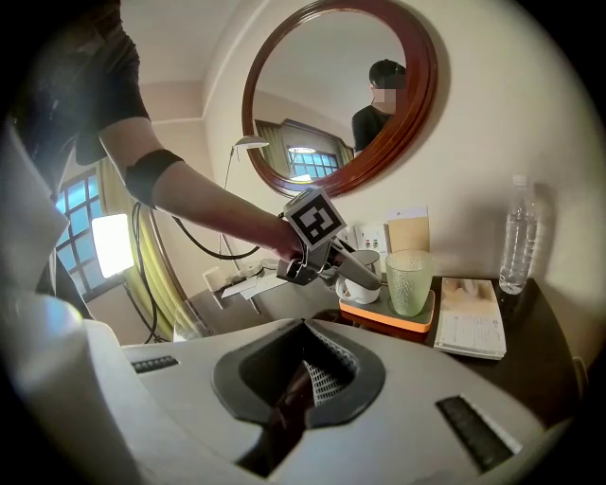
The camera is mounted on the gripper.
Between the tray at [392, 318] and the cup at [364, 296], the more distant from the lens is the cup.
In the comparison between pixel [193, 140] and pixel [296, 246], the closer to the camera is pixel [296, 246].
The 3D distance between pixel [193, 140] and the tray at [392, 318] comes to 181.9 cm.
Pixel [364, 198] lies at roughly 36.4 cm from the camera.
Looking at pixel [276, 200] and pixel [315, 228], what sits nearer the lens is pixel [315, 228].
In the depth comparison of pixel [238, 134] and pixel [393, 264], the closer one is pixel [393, 264].
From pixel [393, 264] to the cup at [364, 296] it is 8.2 cm.
